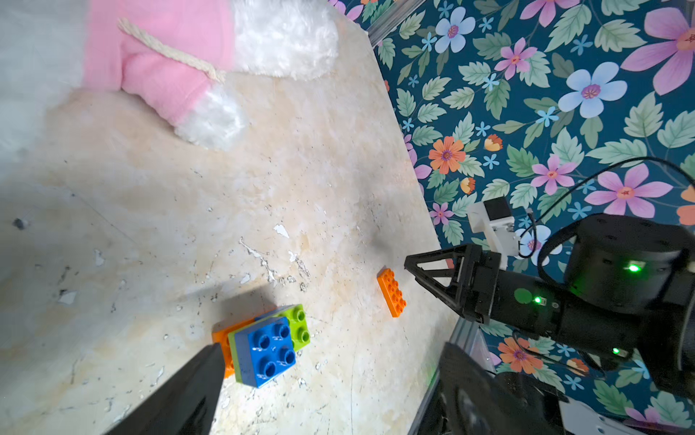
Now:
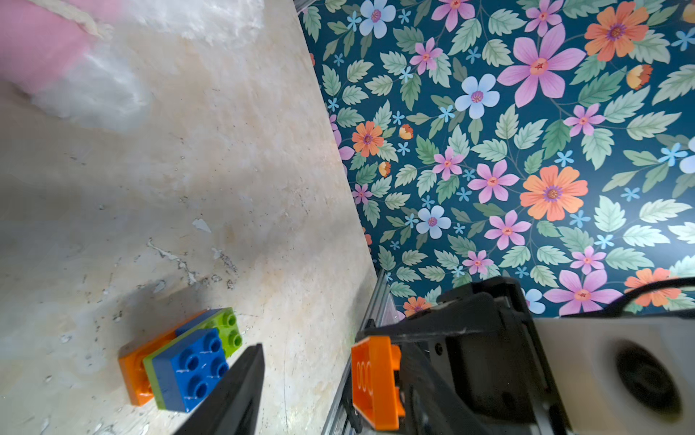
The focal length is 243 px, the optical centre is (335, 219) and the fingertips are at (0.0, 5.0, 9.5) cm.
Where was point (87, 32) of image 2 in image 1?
[209, 77]
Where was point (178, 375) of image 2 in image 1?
[253, 352]
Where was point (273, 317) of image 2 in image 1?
[341, 327]
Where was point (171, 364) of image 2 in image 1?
[247, 340]
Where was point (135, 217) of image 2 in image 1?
[232, 219]
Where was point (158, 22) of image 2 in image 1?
[256, 66]
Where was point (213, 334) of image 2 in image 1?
[282, 322]
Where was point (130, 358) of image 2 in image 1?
[220, 334]
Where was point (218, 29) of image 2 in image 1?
[300, 63]
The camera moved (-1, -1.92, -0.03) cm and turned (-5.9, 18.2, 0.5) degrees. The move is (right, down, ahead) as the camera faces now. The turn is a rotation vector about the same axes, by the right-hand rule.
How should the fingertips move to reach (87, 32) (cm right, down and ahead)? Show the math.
Match in image 1: (209, 77)
Lens distortion: small
Without the rotation = (209, 77) rotated by (5.9, -18.2, -0.5) degrees = (66, -5)
Parallax in y = -5 - 32 = -37 px
Pixels from centre = -5 - 219 = -224 px
Depth = (focal length * move down - pixels from centre * move ahead) / parallax = (243 * (-1.92) - (-224) * (-0.03)) / (-37) = (-466.56 - 6.72) / (-37) = -473.28 / (-37) = 12.8 cm
Right of the camera ~ -13.1 cm
Down from the camera ~ -9.3 cm
From the fingertips = (right, down, depth) - fingertips = (-13.1, -9.3, 12.8) - (0.0, 5.0, 9.5) = (-13.1, -14.3, 3.3) cm
Between the fingers? no
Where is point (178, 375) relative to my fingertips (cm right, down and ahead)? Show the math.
Match in image 1: (253, 352)
Lens distortion: small
Without the rotation = (253, 352) rotated by (5.9, -18.2, -0.5) degrees = (162, 342)
Parallax in y = 342 - 375 = -33 px
Pixels from centre = 342 - 219 = 123 px
Depth = (focal length * move down - pixels from centre * move ahead) / parallax = (243 * (-1.92) - 123 * (-0.03)) / (-33) = (-466.56 - (-3.69)) / (-33) = -462.87 / (-33) = 14.0 cm
Right of the camera ~ -9.1 cm
Down from the camera ~ 8.4 cm
From the fingertips = (right, down, depth) - fingertips = (-9.1, 8.4, 14.0) - (0.0, 5.0, 9.5) = (-9.1, 3.4, 4.5) cm
Between the fingers? no
